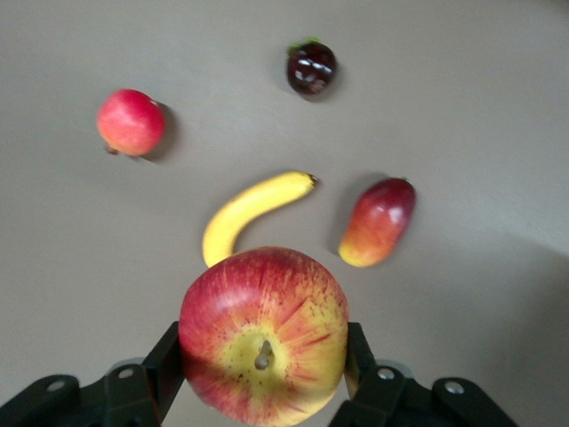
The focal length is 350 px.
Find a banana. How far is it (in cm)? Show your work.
Location: (283, 189)
Endpoints: (202, 250), (300, 171)
Size in the image = √((300 - 202)² + (250 - 171)²) = 126 px
Real size ≈ 16.3 cm
Depth = focal length × real size / size in the image = 350 × 16.3 / 126 = 45.3 cm
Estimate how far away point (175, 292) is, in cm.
50.1
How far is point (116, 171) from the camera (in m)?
0.485
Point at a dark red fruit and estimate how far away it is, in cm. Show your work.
Location: (311, 66)
Endpoints: (312, 41), (312, 94)
Size in the image = 94 - 41 = 53 px
Real size ≈ 5.8 cm
Depth = focal length × real size / size in the image = 350 × 5.8 / 53 = 38.3 cm
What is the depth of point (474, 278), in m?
0.450
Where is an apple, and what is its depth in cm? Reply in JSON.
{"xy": [263, 324], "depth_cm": 12.7}
